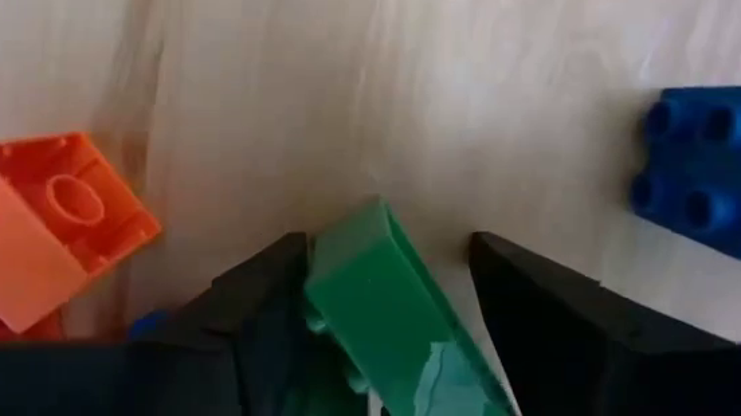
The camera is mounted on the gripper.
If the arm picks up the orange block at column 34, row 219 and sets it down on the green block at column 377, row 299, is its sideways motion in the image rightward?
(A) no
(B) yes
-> (B) yes
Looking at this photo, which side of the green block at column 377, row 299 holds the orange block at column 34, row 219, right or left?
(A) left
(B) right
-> (A) left
